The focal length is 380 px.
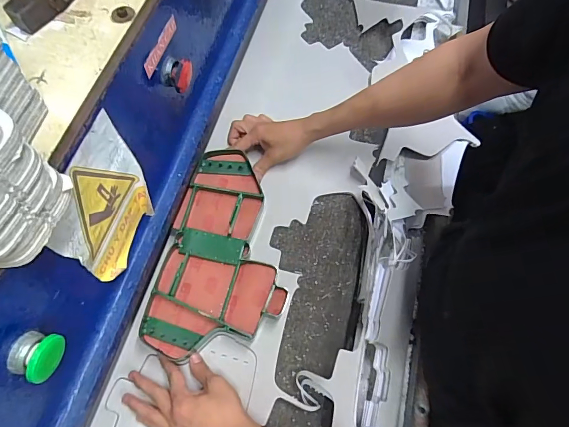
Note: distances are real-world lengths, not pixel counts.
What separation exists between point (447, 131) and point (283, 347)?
468 mm

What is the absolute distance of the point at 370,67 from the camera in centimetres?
75.2

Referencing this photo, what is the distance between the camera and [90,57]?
14.14 inches

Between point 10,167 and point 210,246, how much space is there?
0.355 meters

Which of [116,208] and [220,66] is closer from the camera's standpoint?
[116,208]

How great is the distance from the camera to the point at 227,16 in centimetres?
60.9

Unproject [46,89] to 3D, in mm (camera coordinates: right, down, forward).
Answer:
(-218, -114, 342)

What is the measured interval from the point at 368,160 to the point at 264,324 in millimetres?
331

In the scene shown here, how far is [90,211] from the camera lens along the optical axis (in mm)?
360

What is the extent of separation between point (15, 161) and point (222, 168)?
0.396 meters

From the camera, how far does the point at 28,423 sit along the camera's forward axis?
0.355 meters

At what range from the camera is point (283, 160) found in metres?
0.631

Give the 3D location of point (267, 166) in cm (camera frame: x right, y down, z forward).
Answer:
(-2.9, -7.8, 63.4)

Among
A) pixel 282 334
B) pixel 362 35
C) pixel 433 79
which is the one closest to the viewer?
pixel 433 79

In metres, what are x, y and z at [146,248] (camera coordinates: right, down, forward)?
(-0.176, 0.045, 0.477)

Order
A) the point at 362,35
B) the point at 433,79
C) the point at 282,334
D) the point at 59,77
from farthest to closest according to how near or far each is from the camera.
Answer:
the point at 362,35 > the point at 282,334 > the point at 433,79 > the point at 59,77

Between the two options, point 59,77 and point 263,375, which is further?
point 263,375

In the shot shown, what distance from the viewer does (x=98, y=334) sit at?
0.432m

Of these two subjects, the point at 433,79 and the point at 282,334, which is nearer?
the point at 433,79

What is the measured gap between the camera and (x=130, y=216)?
0.445m

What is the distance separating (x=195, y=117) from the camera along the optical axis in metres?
0.551

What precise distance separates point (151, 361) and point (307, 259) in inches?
10.61

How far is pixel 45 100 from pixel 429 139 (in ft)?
1.942
